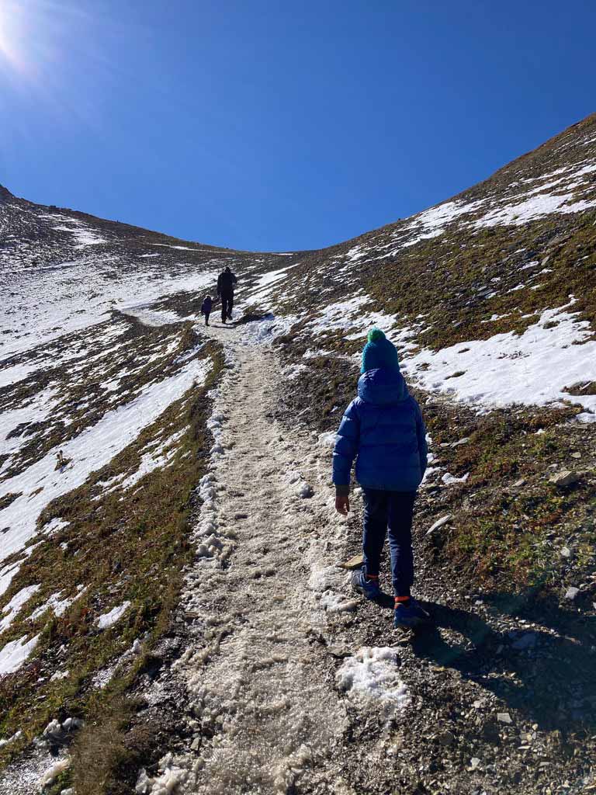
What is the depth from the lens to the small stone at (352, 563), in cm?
659.6
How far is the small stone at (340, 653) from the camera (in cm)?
517.2
